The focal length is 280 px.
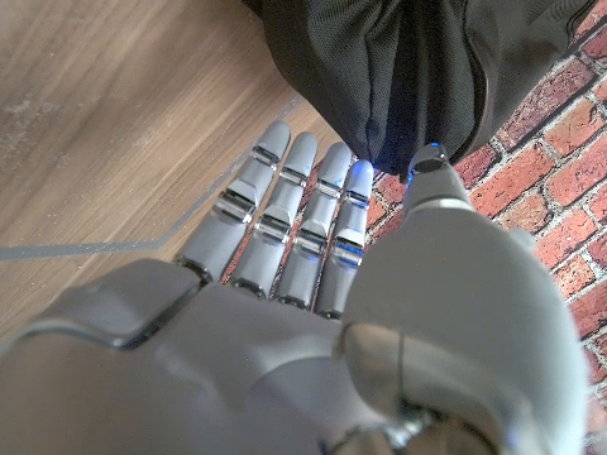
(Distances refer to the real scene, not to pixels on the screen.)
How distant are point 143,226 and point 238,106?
0.616 feet

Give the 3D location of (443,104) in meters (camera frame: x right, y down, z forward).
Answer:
(0.086, -0.070, 0.172)

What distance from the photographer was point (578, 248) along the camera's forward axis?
503 mm

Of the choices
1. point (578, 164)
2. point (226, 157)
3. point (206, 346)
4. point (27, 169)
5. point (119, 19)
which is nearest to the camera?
point (206, 346)

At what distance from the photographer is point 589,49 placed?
49.4 cm

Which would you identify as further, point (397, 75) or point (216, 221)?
point (397, 75)

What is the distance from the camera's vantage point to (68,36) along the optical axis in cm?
16.9

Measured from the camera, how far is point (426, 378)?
46 mm

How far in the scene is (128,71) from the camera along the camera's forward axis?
206 millimetres

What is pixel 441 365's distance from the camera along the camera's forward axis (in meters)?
0.04

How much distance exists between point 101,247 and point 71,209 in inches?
3.38

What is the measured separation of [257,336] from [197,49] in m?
0.24

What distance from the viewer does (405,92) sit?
0.18 meters

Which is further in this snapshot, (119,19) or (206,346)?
(119,19)

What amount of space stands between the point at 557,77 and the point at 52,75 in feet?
2.37

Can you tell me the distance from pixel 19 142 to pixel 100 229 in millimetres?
137

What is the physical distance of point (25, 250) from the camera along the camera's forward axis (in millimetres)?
269

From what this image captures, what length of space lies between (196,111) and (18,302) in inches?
10.94

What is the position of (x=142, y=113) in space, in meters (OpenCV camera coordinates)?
(-0.132, -0.086, 0.240)

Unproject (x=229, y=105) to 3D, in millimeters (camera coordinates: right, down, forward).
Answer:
(-77, -118, 303)

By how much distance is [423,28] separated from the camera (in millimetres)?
156

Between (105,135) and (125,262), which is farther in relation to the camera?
(125,262)

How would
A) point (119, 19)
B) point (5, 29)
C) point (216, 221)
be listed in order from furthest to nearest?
point (119, 19), point (5, 29), point (216, 221)
